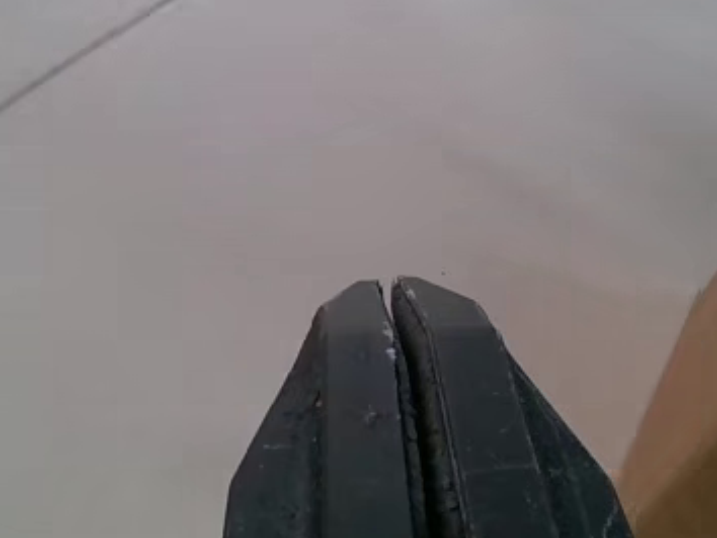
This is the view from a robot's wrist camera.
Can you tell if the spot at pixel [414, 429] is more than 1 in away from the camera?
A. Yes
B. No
A
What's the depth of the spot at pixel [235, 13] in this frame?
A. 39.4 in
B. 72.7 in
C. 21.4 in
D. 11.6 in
D
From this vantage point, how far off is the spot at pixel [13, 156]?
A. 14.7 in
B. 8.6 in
B
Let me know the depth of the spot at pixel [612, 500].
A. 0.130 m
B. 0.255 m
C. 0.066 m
C
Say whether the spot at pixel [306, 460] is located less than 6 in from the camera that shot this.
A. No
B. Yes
B
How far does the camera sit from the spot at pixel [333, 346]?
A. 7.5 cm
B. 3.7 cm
A
